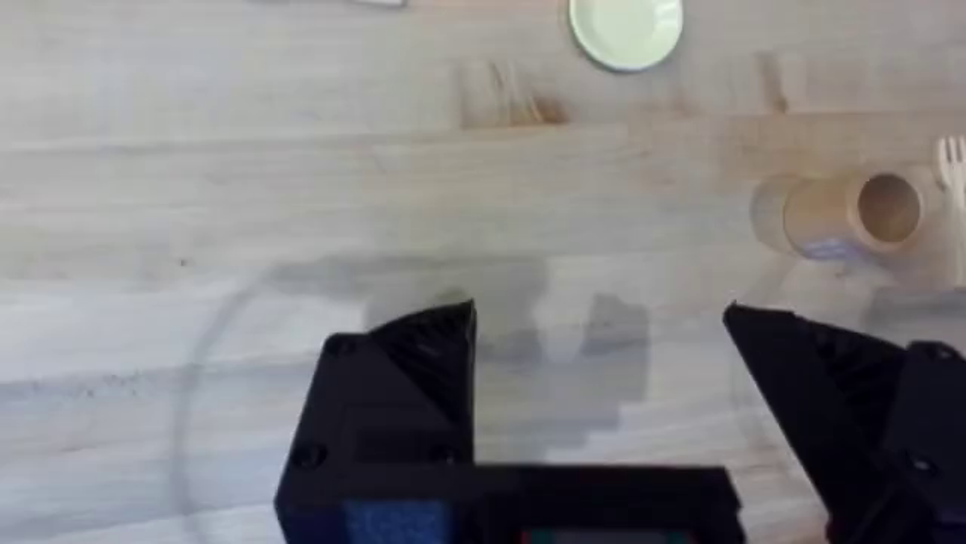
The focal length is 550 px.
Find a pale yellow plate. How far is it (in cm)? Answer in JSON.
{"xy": [625, 29], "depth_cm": 37.6}
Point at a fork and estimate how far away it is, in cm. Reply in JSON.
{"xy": [951, 148], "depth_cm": 41.3}
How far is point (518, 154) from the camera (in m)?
0.367
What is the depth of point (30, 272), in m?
0.321
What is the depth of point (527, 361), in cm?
36.3
